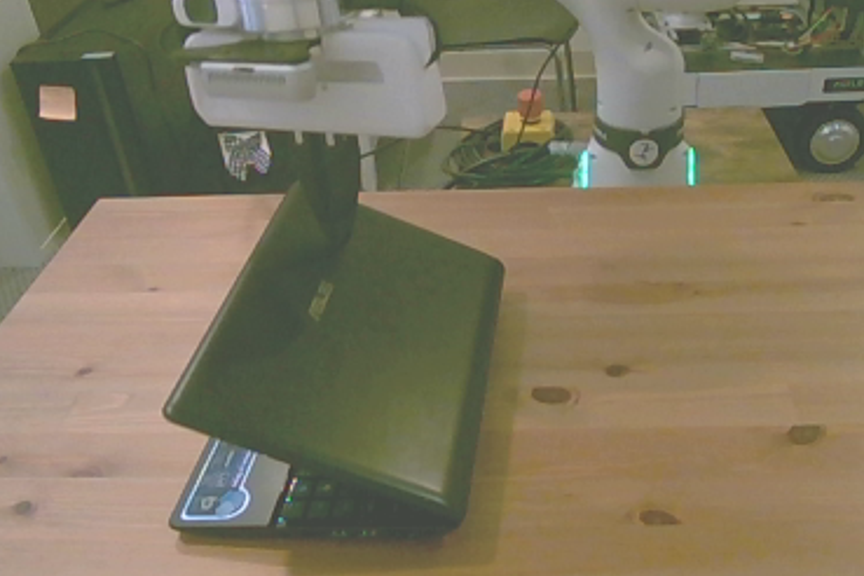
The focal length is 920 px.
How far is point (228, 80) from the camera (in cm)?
67.6
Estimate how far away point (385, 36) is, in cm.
60.9
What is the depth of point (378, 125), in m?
0.643
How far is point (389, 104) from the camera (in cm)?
63.2
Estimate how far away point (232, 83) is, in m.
0.676
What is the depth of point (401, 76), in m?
0.618
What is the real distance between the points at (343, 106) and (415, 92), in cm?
6.1
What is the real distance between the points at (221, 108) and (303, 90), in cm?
7.9
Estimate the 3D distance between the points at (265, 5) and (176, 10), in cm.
8.7
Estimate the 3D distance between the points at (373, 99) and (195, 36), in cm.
14.2
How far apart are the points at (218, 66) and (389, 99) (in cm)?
14.4
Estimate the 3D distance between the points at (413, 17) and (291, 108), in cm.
12.0
